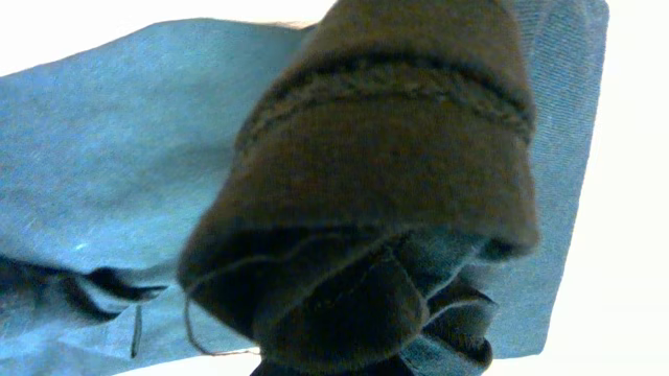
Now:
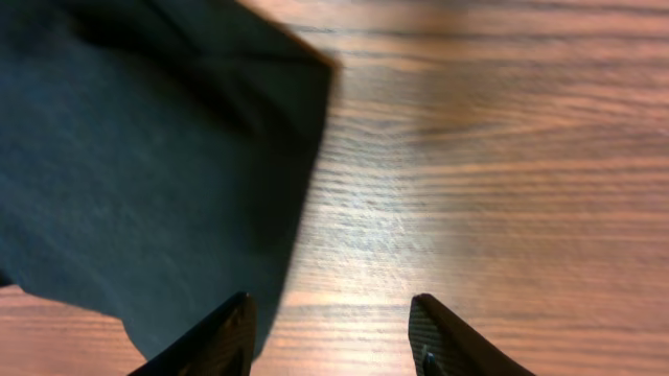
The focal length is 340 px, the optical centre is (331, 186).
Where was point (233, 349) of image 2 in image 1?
on the gripper
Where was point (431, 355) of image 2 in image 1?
on the gripper
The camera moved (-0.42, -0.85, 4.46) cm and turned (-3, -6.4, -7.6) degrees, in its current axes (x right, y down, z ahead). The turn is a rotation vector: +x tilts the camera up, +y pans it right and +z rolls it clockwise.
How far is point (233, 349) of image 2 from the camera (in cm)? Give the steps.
Match in image 1: it moves with the camera, so can't triangulate
Depth by eye ≈ 7.9 cm
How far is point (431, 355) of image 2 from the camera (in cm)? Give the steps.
Match in image 1: it moves with the camera, so can't triangulate
Depth by eye ≈ 7.9 cm
